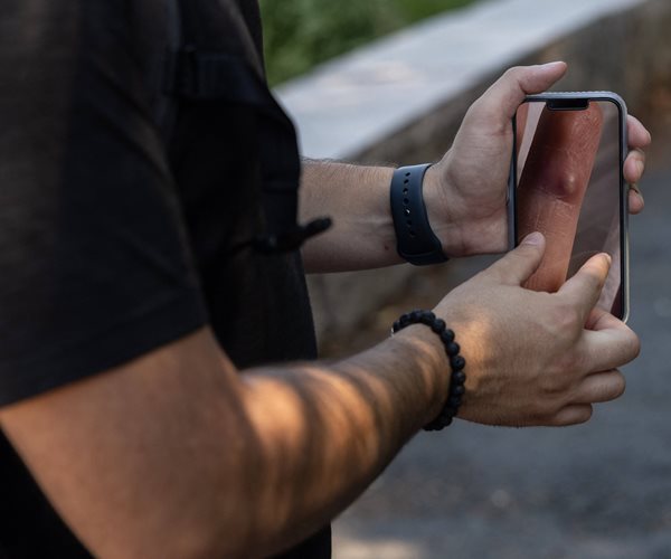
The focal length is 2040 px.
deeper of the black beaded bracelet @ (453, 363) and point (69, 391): the black beaded bracelet @ (453, 363)
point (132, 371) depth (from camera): 1008mm
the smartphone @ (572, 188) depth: 1347mm
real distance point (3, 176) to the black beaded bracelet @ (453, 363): 315mm
